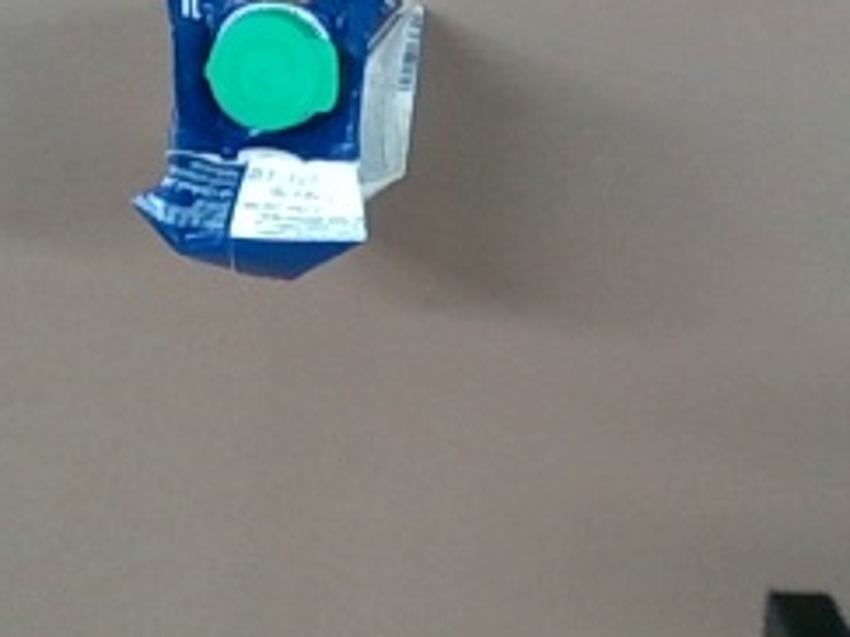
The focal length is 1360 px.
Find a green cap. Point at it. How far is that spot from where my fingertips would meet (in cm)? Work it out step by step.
Where the fingertips would meet: pixel (377, 624), depth ≈ 16.4 cm
Green cap: pixel (274, 64), depth ≈ 34.6 cm
Ahead = object depth − fingertip depth = 34.6 − 16.4 = 18.2 cm
Right of the fingertips ≈ -3.8 cm
Down from the fingertips ≈ -7.7 cm
Distance = √(ahead² + right² + down²) = √(18.2² + (-3.8)² + (-7.7)²) = 20.1 cm
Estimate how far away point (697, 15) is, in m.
0.545
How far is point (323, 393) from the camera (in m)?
0.559
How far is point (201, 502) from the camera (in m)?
0.563
